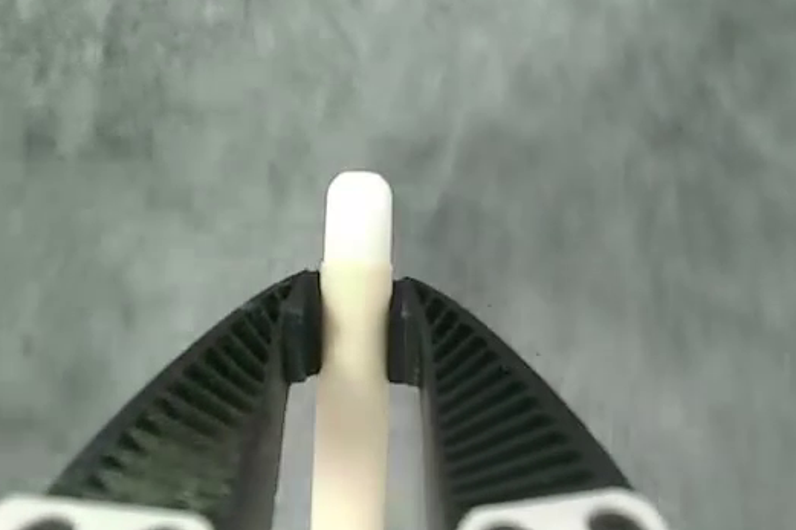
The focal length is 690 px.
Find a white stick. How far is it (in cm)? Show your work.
Position in the image: (356, 261)
Edge pixels: (323, 361), (386, 363)
Size in the image = √((386 − 323)² + (363 − 361)²) = 63 px
Physical size ≈ 1.2 cm
Distance from the camera = focal length × physical size ÷ size in the image = 690 × 1.2 ÷ 63 = 13.1 cm
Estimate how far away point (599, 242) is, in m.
0.148
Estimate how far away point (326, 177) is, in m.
0.145
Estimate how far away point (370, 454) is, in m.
0.128
